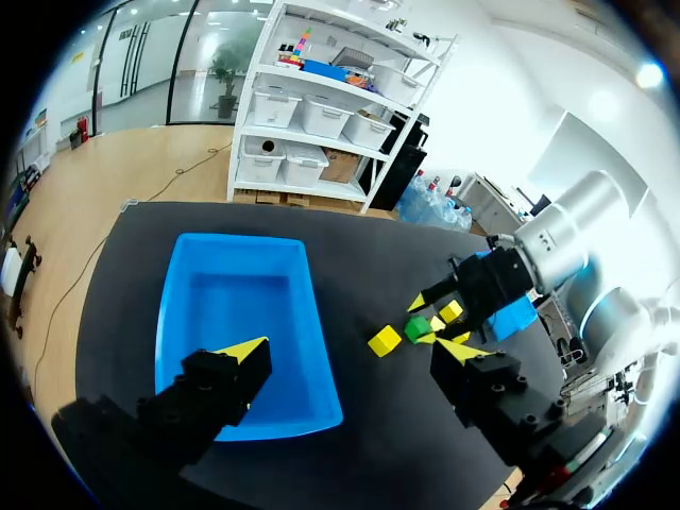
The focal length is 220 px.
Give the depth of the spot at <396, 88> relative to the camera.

1.13 metres.

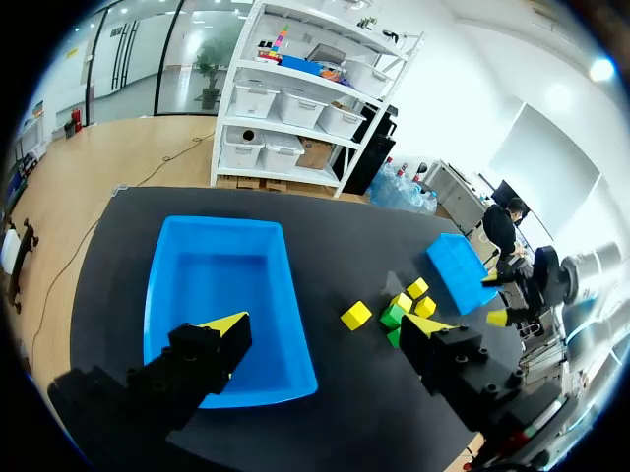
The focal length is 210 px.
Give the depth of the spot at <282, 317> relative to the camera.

0.25 metres.

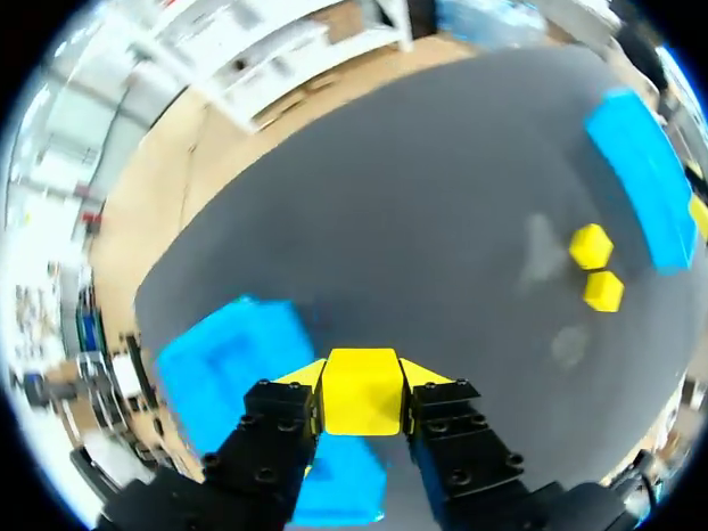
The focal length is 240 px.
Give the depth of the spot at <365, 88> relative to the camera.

1.07 metres.

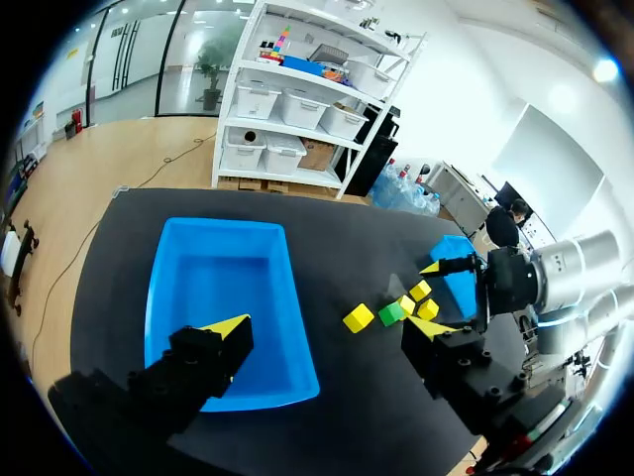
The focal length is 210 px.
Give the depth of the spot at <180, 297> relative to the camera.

0.22 metres.

